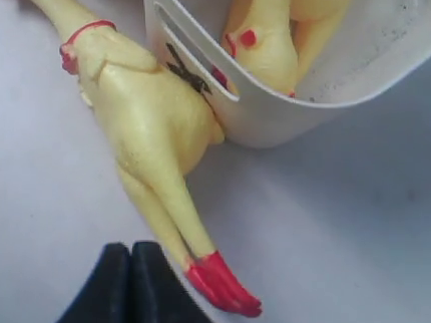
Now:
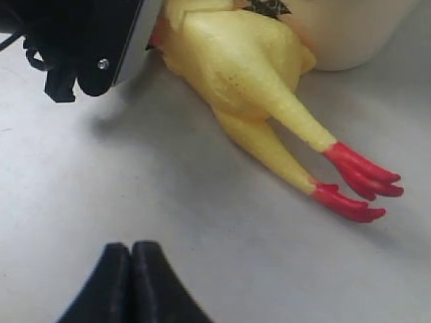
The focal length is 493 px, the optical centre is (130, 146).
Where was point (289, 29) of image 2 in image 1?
[204, 107]
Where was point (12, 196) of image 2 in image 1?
out of view
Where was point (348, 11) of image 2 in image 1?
[260, 119]
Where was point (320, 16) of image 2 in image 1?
[235, 111]
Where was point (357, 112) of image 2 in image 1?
[254, 191]
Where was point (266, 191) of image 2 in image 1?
hidden
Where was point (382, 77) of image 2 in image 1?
[286, 160]
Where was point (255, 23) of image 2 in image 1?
[171, 99]
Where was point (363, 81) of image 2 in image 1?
[268, 160]
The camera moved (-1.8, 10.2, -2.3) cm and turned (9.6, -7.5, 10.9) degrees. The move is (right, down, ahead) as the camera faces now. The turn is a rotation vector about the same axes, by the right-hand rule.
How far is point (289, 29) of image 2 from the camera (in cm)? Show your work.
In image 1: (204, 107)
Lens distortion: small
Without the rotation = (204, 107) rotated by (-9.6, 7.5, -10.9) degrees = (270, 170)
Shift in y = 170 - 29 = 141 px
Pixels from centre = 170 - 146 = 24 px
Depth = (focal length * move down - pixels from centre * move ahead) / shift = (493 * 10.2 - 24 * (-2.3)) / 141 = (5028.6 - (-55.2)) / 141 = 5083.8 / 141 = 36.1 cm
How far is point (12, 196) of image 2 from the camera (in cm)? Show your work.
In image 1: out of view, so can't triangulate
Depth by eye ~ 42.5 cm
